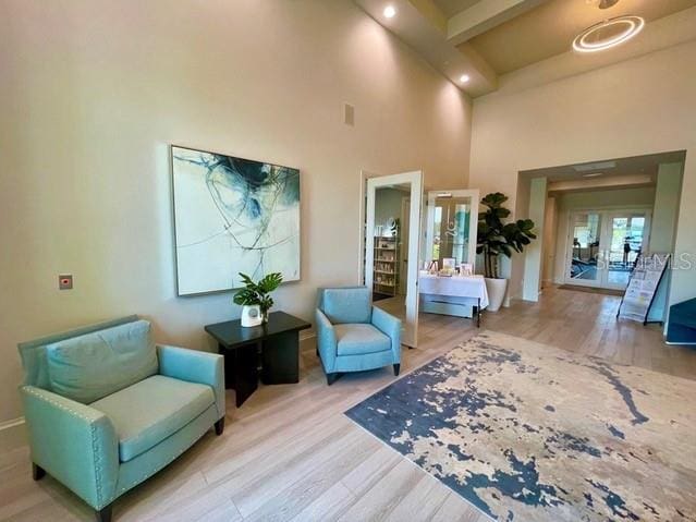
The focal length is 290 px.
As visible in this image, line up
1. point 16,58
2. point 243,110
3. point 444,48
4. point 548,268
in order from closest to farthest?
1. point 16,58
2. point 243,110
3. point 444,48
4. point 548,268

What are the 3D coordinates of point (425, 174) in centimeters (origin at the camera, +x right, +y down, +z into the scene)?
(141, -157, 534)

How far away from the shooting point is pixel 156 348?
7.21 feet

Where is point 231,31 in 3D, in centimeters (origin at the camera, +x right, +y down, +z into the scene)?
(-109, -214, 272)

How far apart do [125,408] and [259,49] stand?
3250 millimetres

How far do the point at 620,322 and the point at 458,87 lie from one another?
17.5 ft

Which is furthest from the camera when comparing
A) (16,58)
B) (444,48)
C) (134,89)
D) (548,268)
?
(548,268)

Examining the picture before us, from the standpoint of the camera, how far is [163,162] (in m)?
2.41

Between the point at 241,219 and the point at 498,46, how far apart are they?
5519 mm

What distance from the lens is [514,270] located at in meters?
6.54

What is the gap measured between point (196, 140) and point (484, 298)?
4.44 m

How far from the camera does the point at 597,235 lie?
8.57 m

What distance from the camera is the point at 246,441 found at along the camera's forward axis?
2.07 metres

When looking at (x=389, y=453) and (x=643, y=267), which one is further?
(x=643, y=267)

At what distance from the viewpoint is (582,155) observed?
5200 mm

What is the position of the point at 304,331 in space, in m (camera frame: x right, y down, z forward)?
(-0.55, 0.90, 3.70)

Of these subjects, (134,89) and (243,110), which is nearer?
(134,89)

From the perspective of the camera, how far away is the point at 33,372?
168 cm

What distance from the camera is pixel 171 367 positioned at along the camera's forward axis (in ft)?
7.06

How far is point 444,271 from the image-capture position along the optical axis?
5.09m

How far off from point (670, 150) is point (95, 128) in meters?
7.13

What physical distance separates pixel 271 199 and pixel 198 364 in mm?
1706
